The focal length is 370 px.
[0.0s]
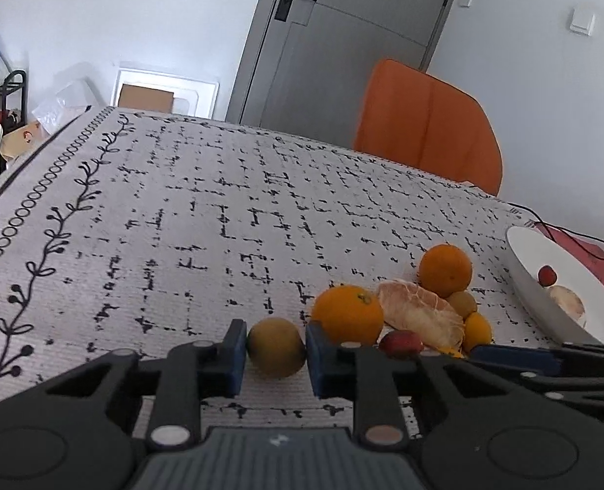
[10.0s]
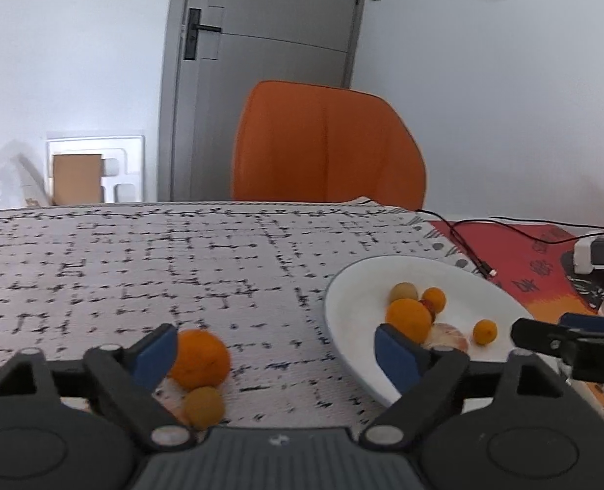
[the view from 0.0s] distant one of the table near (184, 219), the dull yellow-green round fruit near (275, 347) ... the table
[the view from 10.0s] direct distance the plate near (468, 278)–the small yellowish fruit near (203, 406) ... 1 foot
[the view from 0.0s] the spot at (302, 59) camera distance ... 5 feet
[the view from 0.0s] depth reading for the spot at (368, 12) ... 5 feet
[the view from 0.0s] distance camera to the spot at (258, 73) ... 5 feet
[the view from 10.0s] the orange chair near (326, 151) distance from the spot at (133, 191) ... 4 feet
